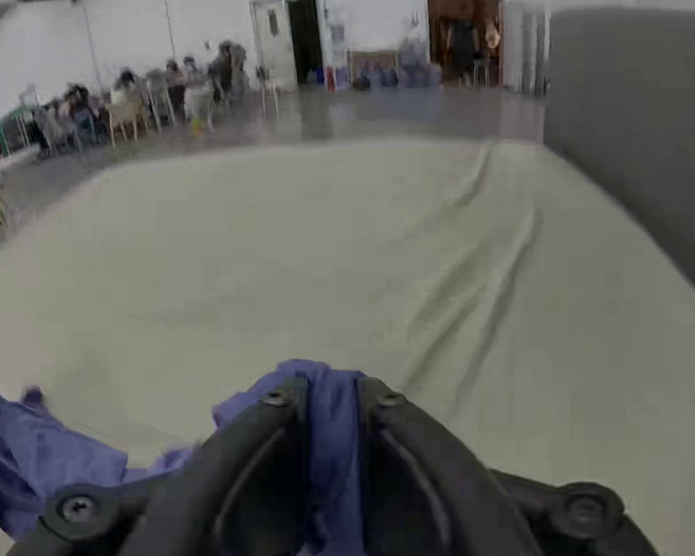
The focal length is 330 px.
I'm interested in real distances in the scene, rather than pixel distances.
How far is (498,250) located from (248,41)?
7.07 metres

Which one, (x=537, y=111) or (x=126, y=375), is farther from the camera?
(x=537, y=111)

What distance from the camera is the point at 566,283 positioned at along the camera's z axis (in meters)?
0.47

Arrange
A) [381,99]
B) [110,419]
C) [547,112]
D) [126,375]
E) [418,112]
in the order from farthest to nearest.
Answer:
1. [381,99]
2. [418,112]
3. [547,112]
4. [126,375]
5. [110,419]

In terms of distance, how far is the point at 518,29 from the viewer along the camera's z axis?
13.859 ft

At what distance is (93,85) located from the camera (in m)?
5.56

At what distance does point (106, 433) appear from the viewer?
0.32 metres

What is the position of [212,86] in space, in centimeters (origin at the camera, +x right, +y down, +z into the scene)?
(-184.1, -259.3, 368.9)

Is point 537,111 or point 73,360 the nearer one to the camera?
point 73,360

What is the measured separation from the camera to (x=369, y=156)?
3.177ft

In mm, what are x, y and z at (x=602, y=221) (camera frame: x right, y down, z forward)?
(589, -110, 598)

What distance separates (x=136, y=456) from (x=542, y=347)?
527 millimetres

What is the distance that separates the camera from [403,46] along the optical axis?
503.2 cm

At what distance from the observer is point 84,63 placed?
515.6 cm

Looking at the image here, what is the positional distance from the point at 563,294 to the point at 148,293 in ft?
2.34

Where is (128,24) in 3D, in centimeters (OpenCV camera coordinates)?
(-500.5, -565.3, 472.0)

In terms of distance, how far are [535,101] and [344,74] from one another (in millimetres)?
3627

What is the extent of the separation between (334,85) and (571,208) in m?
6.28

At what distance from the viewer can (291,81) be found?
230.65 inches

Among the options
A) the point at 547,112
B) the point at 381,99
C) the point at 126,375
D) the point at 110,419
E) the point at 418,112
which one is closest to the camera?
the point at 110,419

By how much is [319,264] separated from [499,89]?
690.8cm

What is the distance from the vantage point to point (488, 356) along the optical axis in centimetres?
39.2

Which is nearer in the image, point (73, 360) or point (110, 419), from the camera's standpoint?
point (110, 419)
